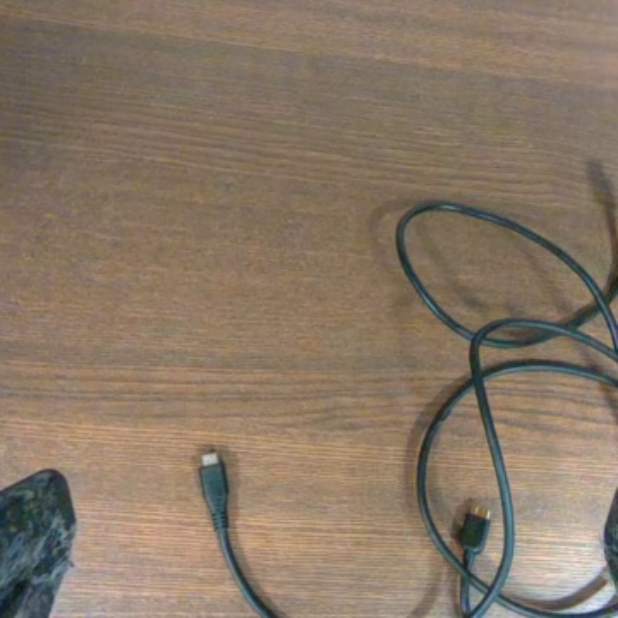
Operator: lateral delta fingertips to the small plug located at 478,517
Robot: Roughly 80 millimetres right for the small plug located at 478,517.
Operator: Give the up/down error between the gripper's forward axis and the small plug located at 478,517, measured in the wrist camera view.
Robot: Target offset 199 millimetres down.
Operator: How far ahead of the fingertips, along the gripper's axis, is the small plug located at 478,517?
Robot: Still 186 millimetres.
